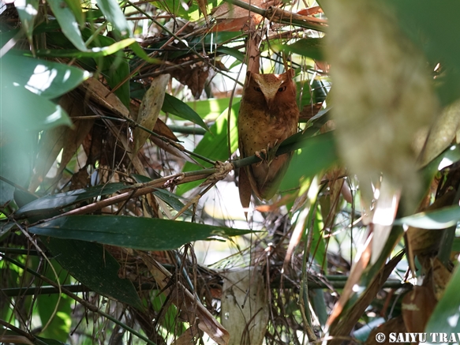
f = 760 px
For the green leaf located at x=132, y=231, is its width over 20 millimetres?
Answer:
Yes
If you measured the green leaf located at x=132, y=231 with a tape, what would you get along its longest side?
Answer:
240 millimetres
